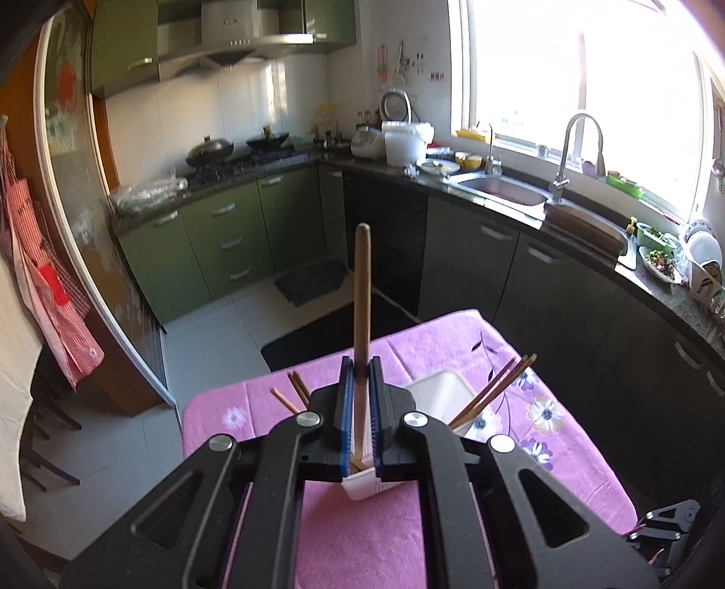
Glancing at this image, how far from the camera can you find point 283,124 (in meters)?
1.787

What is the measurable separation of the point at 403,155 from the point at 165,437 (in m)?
1.769

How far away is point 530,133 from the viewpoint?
106.4 cm

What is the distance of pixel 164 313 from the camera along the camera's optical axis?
1.452 meters

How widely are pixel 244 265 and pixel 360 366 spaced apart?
1720 mm

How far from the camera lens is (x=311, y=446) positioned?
0.228ft

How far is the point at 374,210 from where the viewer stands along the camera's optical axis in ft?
4.408

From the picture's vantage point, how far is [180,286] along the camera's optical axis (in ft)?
4.724

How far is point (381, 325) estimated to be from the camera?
1.504 metres

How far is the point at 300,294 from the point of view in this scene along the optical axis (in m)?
1.761

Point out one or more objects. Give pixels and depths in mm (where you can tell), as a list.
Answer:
- wooden chopstick (361, 290)
- chequered apron (50, 290)
- tiled floor (204, 326): 1570 mm
- sink (508, 188): 1053 mm
- white utensil caddy (442, 390): 259 mm

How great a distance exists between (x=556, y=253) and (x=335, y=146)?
1.566 m

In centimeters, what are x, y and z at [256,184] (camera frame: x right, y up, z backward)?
(-58.8, 64.6, -142.8)

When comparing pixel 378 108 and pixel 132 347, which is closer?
pixel 132 347

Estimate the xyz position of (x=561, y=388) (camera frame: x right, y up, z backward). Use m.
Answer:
(0.759, -0.339, -0.802)

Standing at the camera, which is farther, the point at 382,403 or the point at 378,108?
the point at 378,108

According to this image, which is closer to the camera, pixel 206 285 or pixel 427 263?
pixel 427 263

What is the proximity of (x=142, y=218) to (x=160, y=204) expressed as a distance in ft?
0.423
